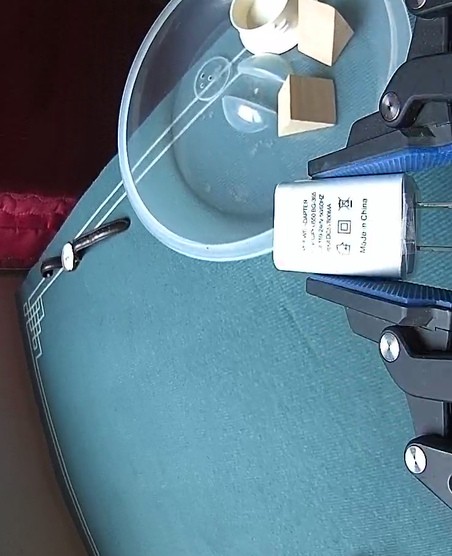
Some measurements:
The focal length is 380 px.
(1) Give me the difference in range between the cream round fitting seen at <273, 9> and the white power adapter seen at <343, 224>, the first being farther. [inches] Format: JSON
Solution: {"estimate_in": 4.1}
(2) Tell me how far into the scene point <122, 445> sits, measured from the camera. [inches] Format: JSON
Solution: {"estimate_in": 12.8}
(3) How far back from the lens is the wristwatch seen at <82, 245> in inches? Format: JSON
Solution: {"estimate_in": 13.5}
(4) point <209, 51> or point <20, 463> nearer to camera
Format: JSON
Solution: {"estimate": "point <209, 51>"}
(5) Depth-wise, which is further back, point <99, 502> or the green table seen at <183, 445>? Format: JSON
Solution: {"estimate": "point <99, 502>"}
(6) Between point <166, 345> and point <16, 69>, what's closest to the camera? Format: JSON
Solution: {"estimate": "point <166, 345>"}
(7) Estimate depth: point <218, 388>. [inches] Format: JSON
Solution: {"estimate_in": 9.9}
